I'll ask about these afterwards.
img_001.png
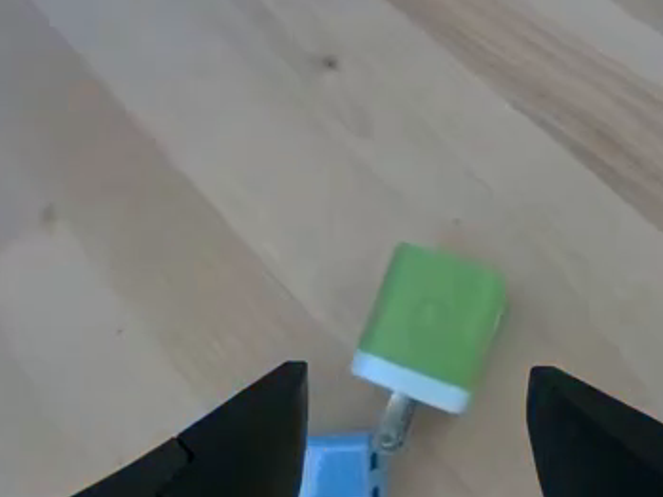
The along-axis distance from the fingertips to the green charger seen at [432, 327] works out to 4.9cm.
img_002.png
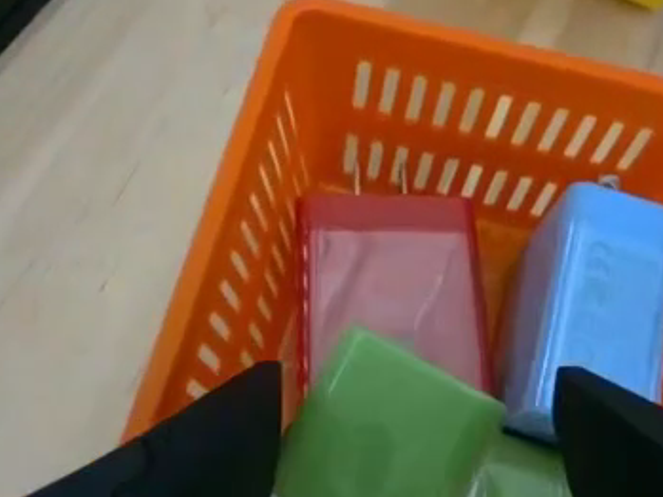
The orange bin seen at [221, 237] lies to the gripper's left.
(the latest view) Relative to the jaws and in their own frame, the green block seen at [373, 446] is 0.8cm to the left, 0.5cm down and 1.0cm back.
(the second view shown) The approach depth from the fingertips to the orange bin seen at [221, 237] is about 1.9cm.
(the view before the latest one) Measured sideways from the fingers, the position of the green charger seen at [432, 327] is 0.9cm to the right.
